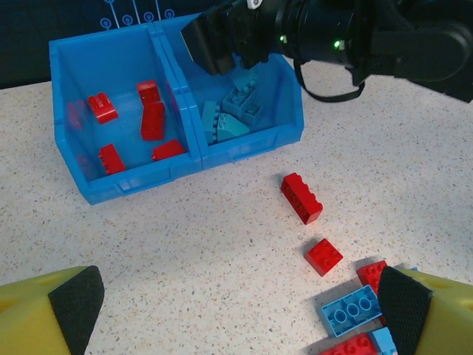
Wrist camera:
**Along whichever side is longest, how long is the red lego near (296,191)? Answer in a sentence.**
The span of the red lego near (296,191) along its longest direction is 6.8 cm.

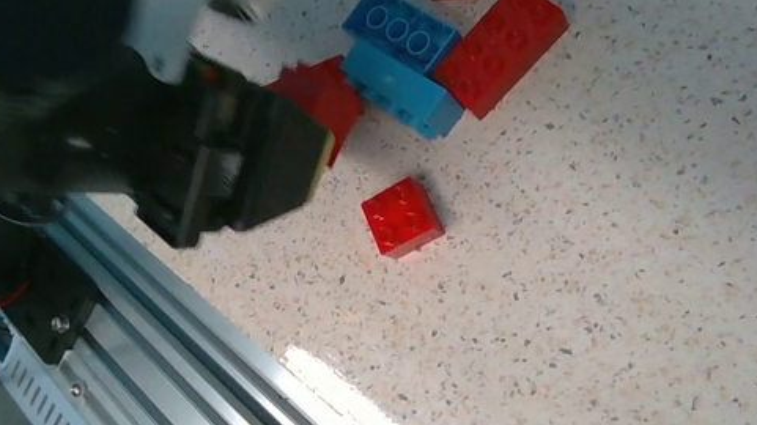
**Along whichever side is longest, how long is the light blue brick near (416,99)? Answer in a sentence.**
The span of the light blue brick near (416,99) along its longest direction is 6.9 cm.

